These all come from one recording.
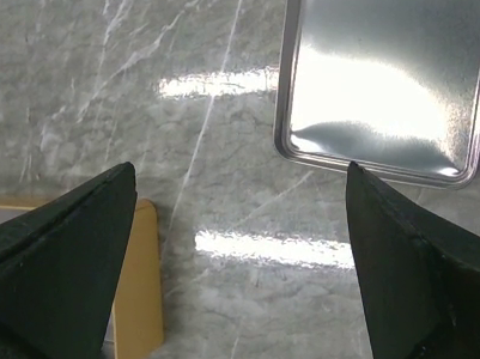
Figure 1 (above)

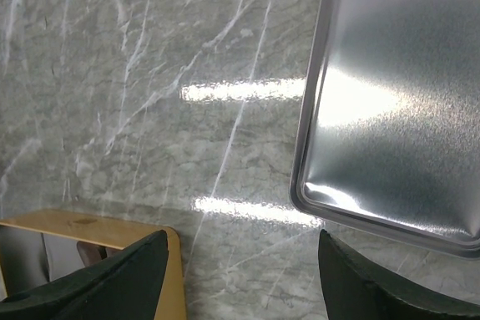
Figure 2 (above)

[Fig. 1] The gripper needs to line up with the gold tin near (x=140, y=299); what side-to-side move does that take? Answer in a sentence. The off-center distance of the gold tin near (x=140, y=299) from the gripper centerline is 0.074 m to the left.
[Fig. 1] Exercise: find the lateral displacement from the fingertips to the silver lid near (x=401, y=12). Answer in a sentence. Measured left/right from the fingertips, the silver lid near (x=401, y=12) sits 0.090 m to the right.
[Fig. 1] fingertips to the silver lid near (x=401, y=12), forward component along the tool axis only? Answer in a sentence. The approach depth from the fingertips to the silver lid near (x=401, y=12) is about 0.142 m.
